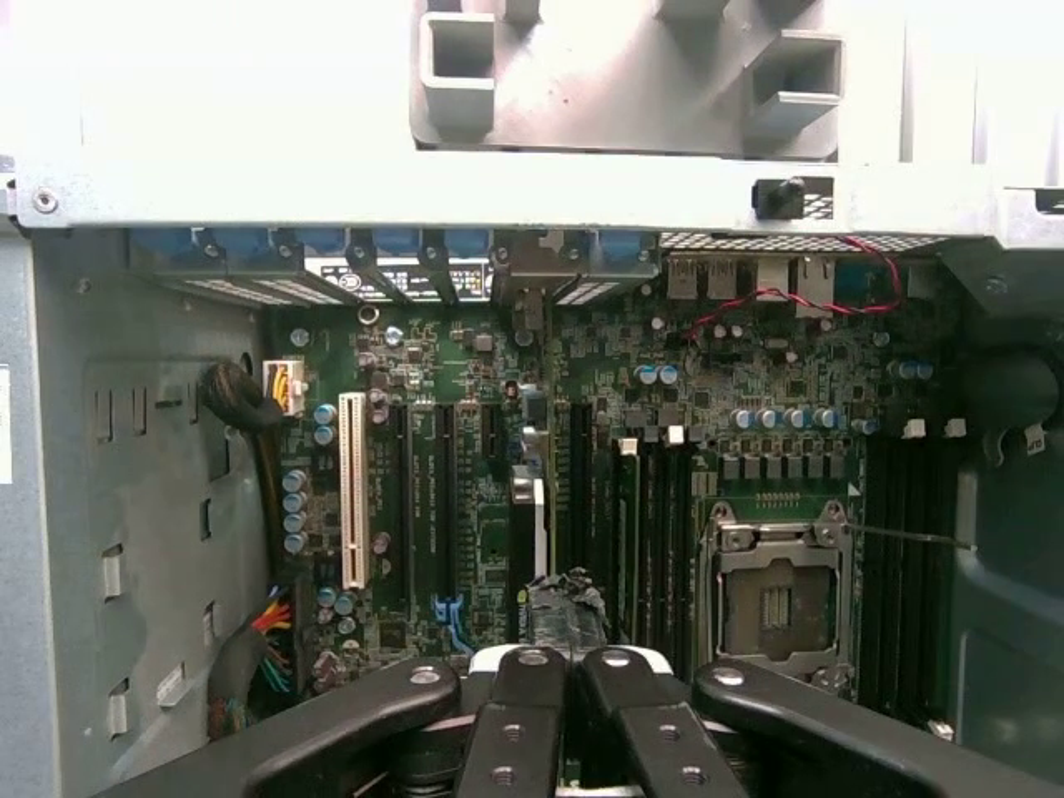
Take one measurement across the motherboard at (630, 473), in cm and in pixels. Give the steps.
Actual size ~ 27.2 cm
Endpoints: (282, 476), (864, 471)
Size in pixels = sqrt((864 - 282)**2 + (476 - 471)**2) = 582 px
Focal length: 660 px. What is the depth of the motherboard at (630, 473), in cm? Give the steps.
Depth = focal length * actual size / size in pixels = 660 * 27.2 / 582 = 30.8 cm
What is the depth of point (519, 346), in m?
0.30
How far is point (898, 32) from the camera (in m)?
0.32
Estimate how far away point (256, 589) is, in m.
0.28
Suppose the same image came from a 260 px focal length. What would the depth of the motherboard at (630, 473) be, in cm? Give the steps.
Depth = focal length * actual size / size in pixels = 260 * 27.2 / 582 = 12.2 cm
